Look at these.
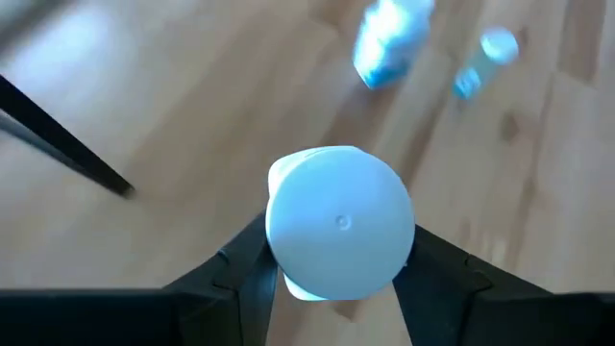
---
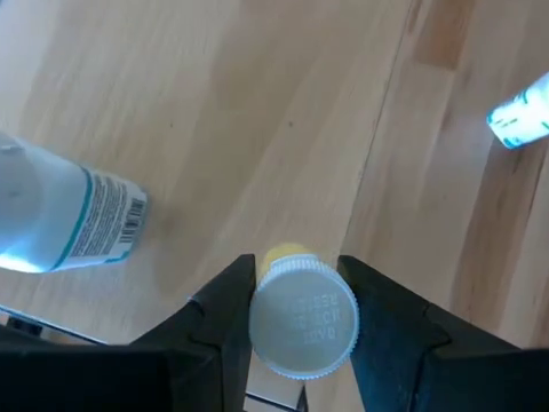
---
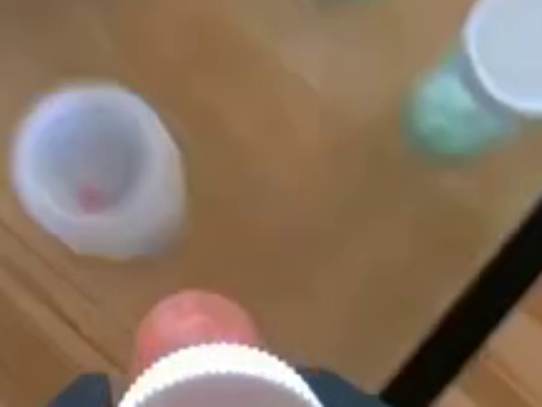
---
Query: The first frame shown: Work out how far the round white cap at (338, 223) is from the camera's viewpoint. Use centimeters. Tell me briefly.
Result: It's 8.0 cm away.
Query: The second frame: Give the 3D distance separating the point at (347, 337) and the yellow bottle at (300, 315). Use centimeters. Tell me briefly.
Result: My estimate is 1.1 cm.
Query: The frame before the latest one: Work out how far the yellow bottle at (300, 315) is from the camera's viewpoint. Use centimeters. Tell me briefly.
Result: The depth is 8.0 cm.
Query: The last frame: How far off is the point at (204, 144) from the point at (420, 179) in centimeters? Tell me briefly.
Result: Just about 5.7 cm.
